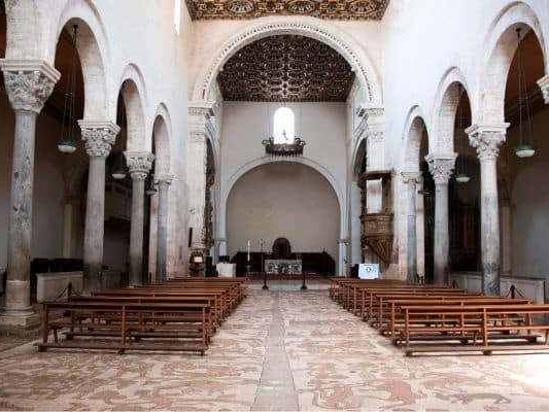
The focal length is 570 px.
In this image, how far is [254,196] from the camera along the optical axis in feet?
114

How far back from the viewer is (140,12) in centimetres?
1515

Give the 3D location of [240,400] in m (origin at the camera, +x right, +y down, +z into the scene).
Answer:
(-0.32, 1.83, 5.35)

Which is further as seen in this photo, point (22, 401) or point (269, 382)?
point (269, 382)

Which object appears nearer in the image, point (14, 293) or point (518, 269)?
point (14, 293)

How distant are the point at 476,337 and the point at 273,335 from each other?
328 cm

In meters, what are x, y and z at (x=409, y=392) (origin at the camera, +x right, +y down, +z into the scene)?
(1.34, 1.86, 5.66)

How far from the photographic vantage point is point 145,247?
27515 millimetres

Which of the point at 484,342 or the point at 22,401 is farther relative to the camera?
the point at 484,342

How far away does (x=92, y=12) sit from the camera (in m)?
11.6

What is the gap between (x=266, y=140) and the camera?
100 ft

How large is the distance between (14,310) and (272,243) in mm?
25926

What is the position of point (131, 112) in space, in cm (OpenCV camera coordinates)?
(-402, -262, 1585)

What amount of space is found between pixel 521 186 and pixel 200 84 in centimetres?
1336

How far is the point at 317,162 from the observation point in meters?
31.8

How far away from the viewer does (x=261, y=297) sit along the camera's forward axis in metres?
18.5

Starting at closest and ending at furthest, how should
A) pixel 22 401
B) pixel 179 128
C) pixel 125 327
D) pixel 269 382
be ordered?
pixel 22 401
pixel 269 382
pixel 125 327
pixel 179 128

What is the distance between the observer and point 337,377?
6383mm

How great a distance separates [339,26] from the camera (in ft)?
75.8

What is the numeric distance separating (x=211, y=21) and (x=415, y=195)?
10.9 m

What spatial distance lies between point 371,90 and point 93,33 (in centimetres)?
1352

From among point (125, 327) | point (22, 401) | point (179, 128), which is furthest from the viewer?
point (179, 128)

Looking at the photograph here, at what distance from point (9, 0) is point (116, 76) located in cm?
427
